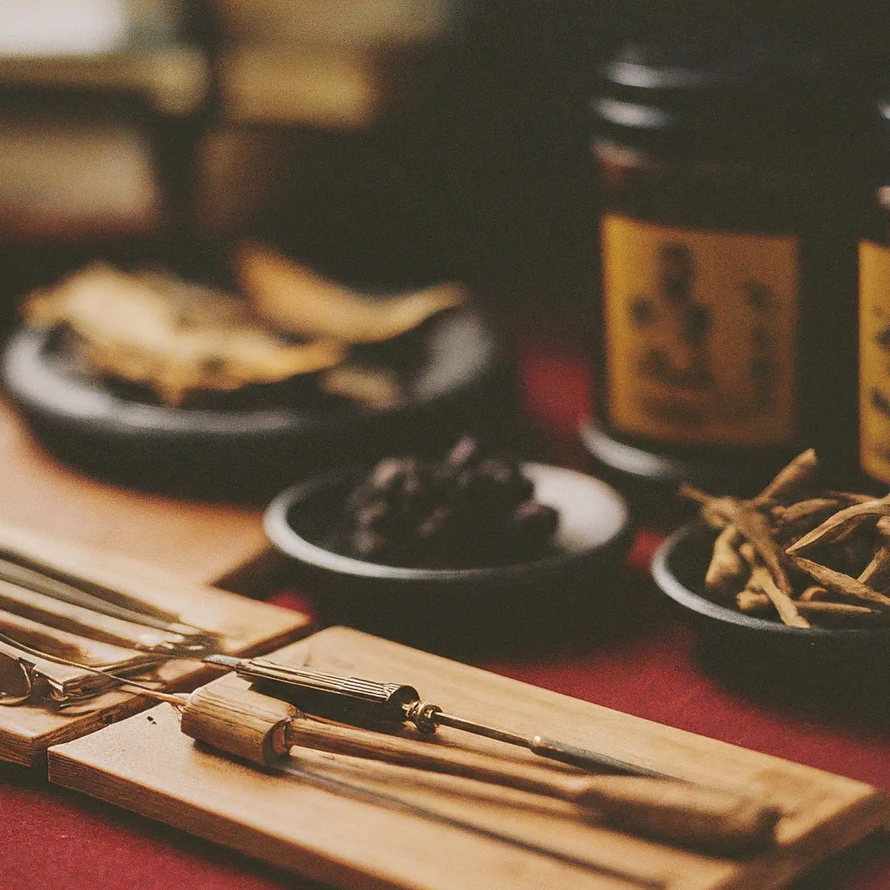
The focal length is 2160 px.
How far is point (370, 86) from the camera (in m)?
1.028
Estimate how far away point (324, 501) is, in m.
0.738
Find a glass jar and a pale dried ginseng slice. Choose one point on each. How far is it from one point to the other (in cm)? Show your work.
Glass jar: pixel (724, 263), depth ≈ 71.5 cm
Pale dried ginseng slice: pixel (171, 334), depth ≈ 87.3 cm
Offset across the image ≈ 20.4 cm
Depth offset = 87.3 − 71.5 = 15.8 cm
Distance = √(offset across the image² + depth offset²) = √(20.4² + 15.8²) = 25.8 cm
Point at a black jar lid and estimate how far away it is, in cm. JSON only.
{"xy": [730, 97], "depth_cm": 70.0}
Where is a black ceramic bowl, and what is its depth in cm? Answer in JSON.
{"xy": [459, 591], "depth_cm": 65.7}
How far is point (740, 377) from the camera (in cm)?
73.2
